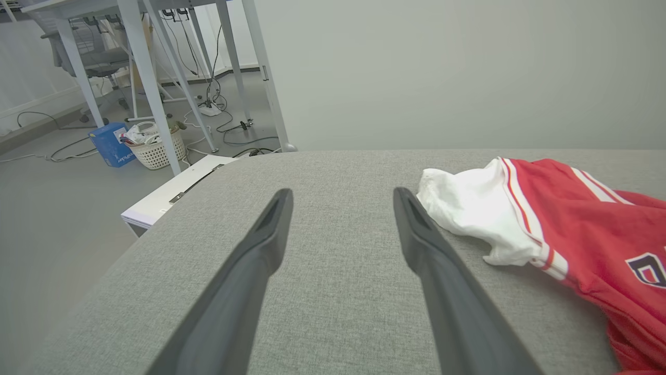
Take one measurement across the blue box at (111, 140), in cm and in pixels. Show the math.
True span ≈ 21.2 cm
Edges: (105, 126), (123, 165)
Span in the image = √((123 - 105)² + (165 - 126)²) = 43 px
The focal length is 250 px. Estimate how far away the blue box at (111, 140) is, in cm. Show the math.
Depth = focal length × true span / span in the image = 250 × 21.2 / 43 = 123.3 cm
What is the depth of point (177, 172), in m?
1.031
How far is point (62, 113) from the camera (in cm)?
207.0
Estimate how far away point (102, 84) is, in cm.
207.0
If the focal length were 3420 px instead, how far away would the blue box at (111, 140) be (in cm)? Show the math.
Depth = focal length × true span / span in the image = 3420 × 21.2 / 43 = 1686.1 cm
